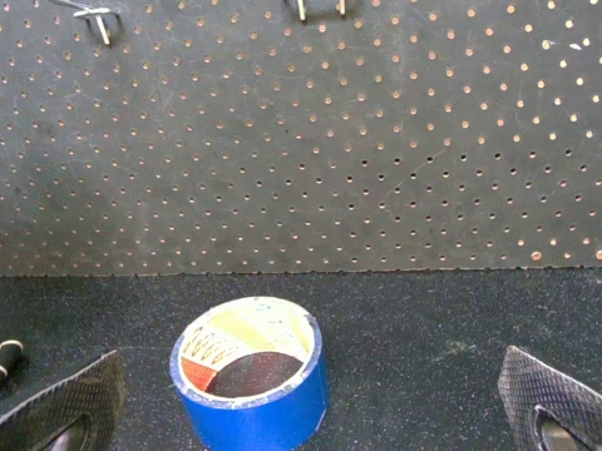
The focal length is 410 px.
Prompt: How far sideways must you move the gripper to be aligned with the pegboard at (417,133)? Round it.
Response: It's 3 in right.

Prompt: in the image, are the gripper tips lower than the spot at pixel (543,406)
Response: No.

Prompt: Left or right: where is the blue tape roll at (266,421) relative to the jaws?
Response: Left, that's it.

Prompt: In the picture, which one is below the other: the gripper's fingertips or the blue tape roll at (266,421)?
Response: In the picture, the blue tape roll at (266,421) is below the gripper's fingertips.

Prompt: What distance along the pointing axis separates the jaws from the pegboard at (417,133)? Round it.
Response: Looks like 9 in.

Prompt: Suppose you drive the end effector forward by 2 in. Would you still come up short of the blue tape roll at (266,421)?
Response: Yes

